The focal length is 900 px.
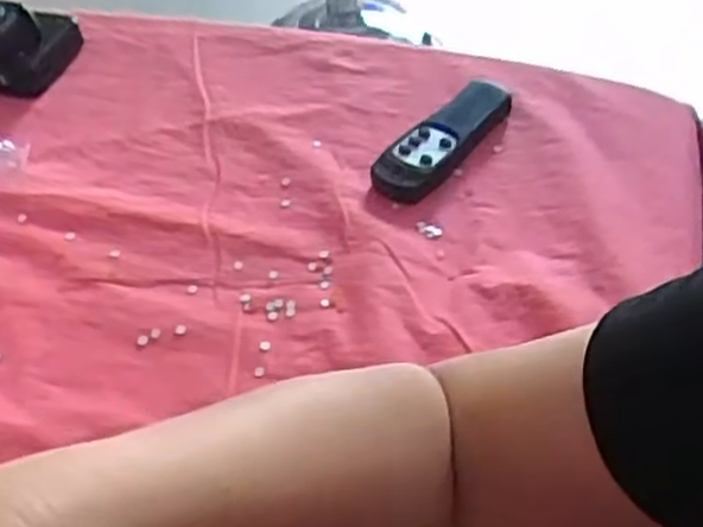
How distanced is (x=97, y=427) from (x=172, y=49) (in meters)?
0.320

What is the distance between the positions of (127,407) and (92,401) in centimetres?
1.8

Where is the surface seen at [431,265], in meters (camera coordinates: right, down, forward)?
(0.044, 0.001, 0.491)

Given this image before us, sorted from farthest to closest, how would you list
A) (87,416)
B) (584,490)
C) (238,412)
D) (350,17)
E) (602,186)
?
(350,17) → (602,186) → (87,416) → (584,490) → (238,412)

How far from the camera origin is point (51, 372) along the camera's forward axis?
45.5 centimetres

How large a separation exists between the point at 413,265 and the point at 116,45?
31.0 centimetres

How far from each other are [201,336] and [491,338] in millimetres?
148

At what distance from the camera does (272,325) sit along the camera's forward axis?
1.550 ft

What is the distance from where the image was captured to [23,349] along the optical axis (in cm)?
46.7

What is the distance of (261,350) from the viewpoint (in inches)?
18.16

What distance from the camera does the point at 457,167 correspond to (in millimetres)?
551

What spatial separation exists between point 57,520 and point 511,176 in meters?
0.412

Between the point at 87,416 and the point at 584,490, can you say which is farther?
the point at 87,416

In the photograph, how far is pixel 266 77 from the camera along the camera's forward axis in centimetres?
63.2

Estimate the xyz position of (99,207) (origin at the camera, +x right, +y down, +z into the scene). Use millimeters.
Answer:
(-148, -33, 535)

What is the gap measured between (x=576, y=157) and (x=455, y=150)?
78 mm

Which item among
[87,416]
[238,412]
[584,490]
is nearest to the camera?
[238,412]

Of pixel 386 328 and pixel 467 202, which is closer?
pixel 386 328

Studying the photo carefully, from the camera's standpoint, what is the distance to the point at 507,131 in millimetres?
572

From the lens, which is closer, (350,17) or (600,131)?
(600,131)

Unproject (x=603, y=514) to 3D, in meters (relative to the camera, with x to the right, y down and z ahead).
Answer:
(0.088, 0.088, 0.310)

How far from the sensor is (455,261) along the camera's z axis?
0.493 m

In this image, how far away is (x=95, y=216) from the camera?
528 millimetres
